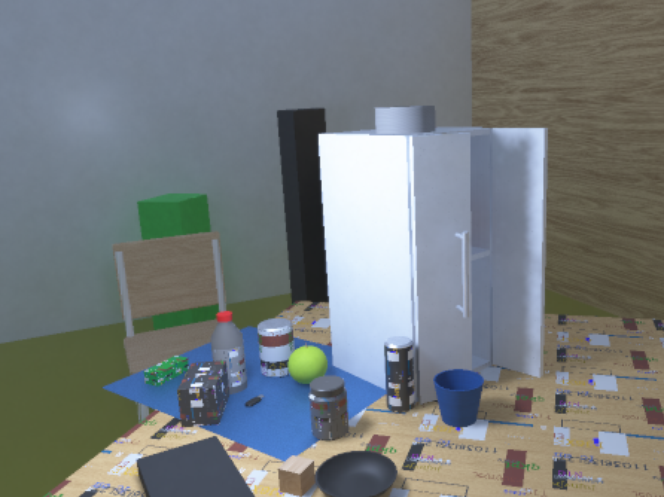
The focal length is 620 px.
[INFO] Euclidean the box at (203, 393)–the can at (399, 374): 35.4 cm
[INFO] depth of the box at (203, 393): 114.4 cm
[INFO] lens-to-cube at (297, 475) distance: 92.0 cm
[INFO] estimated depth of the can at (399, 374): 112.1 cm
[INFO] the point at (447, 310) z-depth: 114.3 cm
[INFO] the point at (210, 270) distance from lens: 272.9 cm
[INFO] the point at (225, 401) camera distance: 122.7 cm
